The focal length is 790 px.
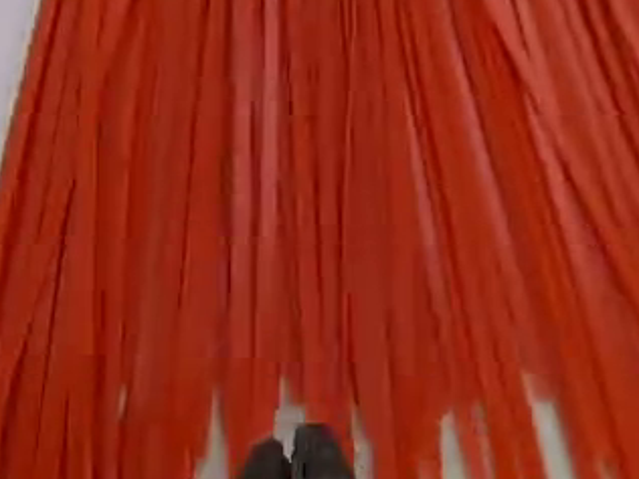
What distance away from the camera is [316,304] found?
22.3 centimetres

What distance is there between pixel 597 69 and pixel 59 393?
0.206 metres

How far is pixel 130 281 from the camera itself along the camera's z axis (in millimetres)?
224

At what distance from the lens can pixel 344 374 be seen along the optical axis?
214 mm

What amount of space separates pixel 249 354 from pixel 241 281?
2.2cm

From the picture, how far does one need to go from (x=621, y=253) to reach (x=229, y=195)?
0.118m

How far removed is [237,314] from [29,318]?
0.056 metres

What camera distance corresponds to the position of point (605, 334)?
0.221m

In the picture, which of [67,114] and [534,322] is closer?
[534,322]

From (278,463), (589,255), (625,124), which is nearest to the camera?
(278,463)

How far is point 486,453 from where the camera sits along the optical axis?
0.206 meters

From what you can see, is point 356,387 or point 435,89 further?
point 435,89

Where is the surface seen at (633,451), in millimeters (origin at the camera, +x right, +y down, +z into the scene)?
(79, 53, 205)

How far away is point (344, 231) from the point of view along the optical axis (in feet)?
0.774

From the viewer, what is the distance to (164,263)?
0.227 metres

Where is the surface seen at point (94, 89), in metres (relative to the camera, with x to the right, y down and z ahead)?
(-0.075, -0.049, 0.255)

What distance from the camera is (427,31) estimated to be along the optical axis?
0.285m
